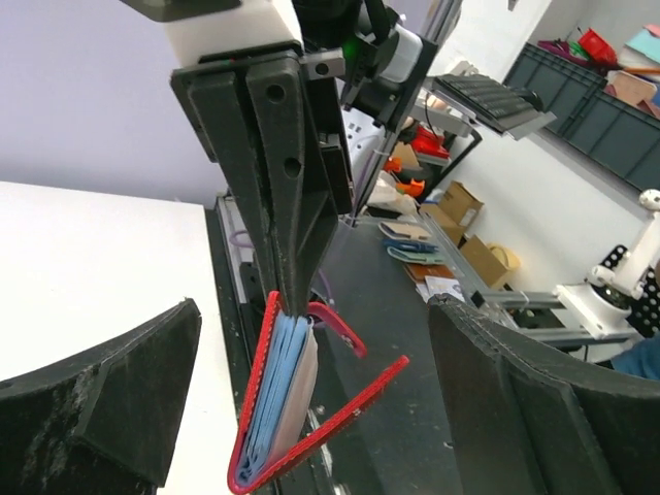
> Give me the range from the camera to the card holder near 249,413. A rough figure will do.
15 cm
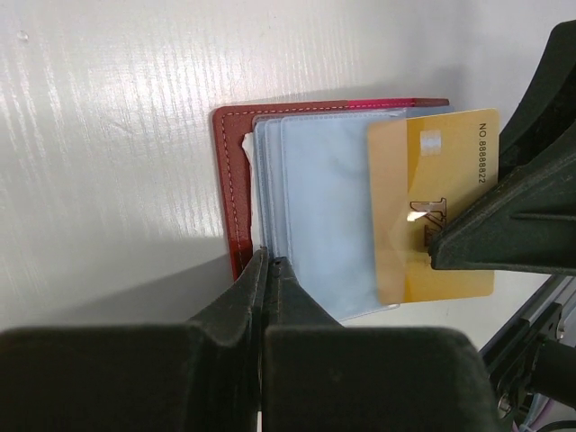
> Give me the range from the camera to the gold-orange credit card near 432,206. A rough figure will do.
15 cm
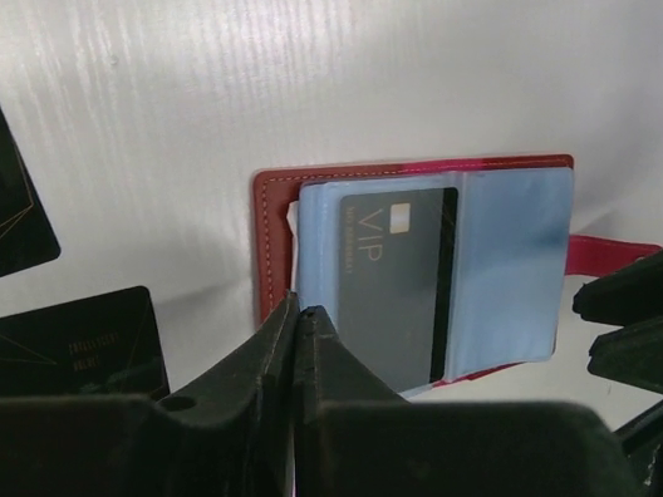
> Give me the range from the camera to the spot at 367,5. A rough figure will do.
17 cm
